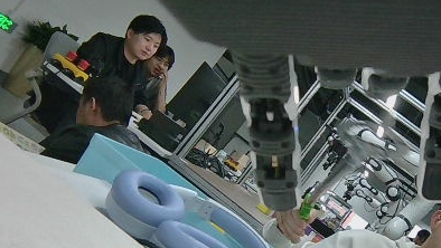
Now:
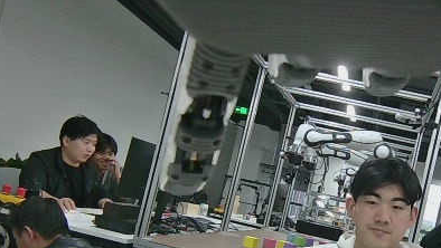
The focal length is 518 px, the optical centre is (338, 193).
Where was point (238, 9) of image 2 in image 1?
on the gripper
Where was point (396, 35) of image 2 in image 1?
on the gripper
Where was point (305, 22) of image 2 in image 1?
on the gripper
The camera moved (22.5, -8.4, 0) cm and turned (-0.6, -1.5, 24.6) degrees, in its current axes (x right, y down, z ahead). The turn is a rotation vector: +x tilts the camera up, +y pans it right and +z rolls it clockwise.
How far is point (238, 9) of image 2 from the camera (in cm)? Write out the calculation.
Same point in image 1: it moves with the camera, so can't triangulate
Depth ≈ 8.7 cm
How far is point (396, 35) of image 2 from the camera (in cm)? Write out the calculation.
Same point in image 1: it moves with the camera, so can't triangulate
Depth ≈ 8.9 cm
